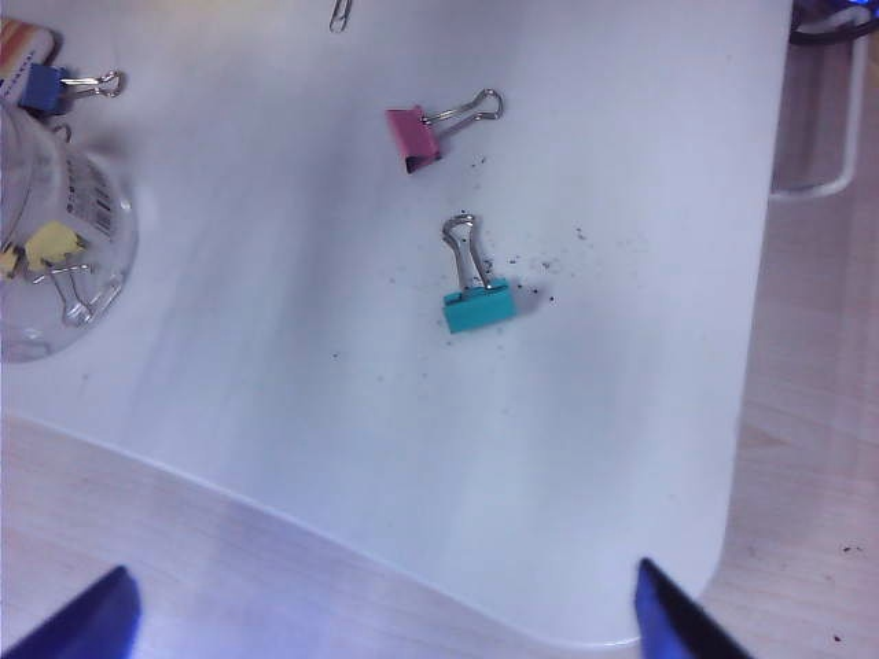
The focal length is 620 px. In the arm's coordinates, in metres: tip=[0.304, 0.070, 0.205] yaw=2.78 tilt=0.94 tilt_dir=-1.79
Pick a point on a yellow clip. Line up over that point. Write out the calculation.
Yellow clip: pixel (56, 240)
Going straight down, the gripper lands at: (496, 573)
Offset right in the picture ≈ -0.168 m
Offset up in the picture ≈ 0.119 m
Picture right, in the arm's axes = (cos(yaw), sin(yaw)) = (cos(2.78), sin(2.78)) = (-0.935, 0.354)
Picture up, in the arm's axes = (-sin(yaw), cos(yaw)) = (-0.354, -0.935)
Move = offset right × picture right + offset up × picture up = -0.168 × (-0.935, 0.354) + 0.119 × (-0.354, -0.935) = (0.115, -0.171) m
New position = tip + move = (0.304, 0.070) + (0.115, -0.171) = (0.419, -0.101) m
Length of the move = √(0.115² + (-0.171)²) = 0.206 m
Lined up before the move (within 0.02 m)? 0.206 ≥ 0.02, so no
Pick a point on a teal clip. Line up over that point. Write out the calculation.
Teal clip: pixel (474, 308)
Going straight down, the gripper lands at: (496, 573)
Offset right in the picture ≈ -0.005 m
Offset up in the picture ≈ 0.090 m
Picture right, in the arm's axes = (cos(yaw), sin(yaw)) = (cos(2.78), sin(2.78)) = (-0.935, 0.354)
Picture up, in the arm's axes = (-sin(yaw), cos(yaw)) = (-0.354, -0.935)
Move = offset right × picture right + offset up × picture up = -0.005 × (-0.935, 0.354) + 0.090 × (-0.354, -0.935) = (-0.027, -0.086) m
New position = tip + move = (0.304, 0.070) + (-0.027, -0.086) = (0.277, -0.016) m
Length of the move = √((-0.027)² + (-0.086)²) = 0.090 m
Lined up before the move (within 0.02 m)? 0.090 ≥ 0.02, so no
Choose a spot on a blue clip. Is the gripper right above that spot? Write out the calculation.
Blue clip: pixel (50, 88)
Going straight down, the gripper lands at: (496, 573)
Offset right in the picture ≈ -0.218 m
Offset up in the picture ≈ 0.219 m
Picture right, in the arm's axes = (cos(yaw), sin(yaw)) = (cos(2.78), sin(2.78)) = (-0.935, 0.354)
Picture up, in the arm's axes = (-sin(yaw), cos(yaw)) = (-0.354, -0.935)
Move = offset right × picture right + offset up × picture up = -0.218 × (-0.935, 0.354) + 0.219 × (-0.354, -0.935) = (0.126, -0.282) m
New position = tip + move = (0.304, 0.070) + (0.126, -0.282) = (0.430, -0.212) m
Length of the move = √(0.126² + (-0.282)²) = 0.309 m
Lined up (within 0.02 m)? 0.309 ≥ 0.02, so no
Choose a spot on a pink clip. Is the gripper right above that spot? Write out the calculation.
Pink clip: pixel (416, 140)
Going straight down, the gripper lands at: (496, 573)
Offset right in the picture ≈ -0.029 m
Offset up in the picture ≈ 0.167 m
Picture right, in the arm's axes = (cos(yaw), sin(yaw)) = (cos(2.78), sin(2.78)) = (-0.935, 0.354)
Picture up, in the arm's axes = (-sin(yaw), cos(yaw)) = (-0.354, -0.935)
Move = offset right × picture right + offset up × picture up = -0.029 × (-0.935, 0.354) + 0.167 × (-0.354, -0.935) = (-0.032, -0.166) m
New position = tip + move = (0.304, 0.070) + (-0.032, -0.166) = (0.272, -0.096) m
Length of the move = √((-0.032)² + (-0.166)²) = 0.169 m
Lined up (within 0.02 m)? 0.169 ≥ 0.02, so no
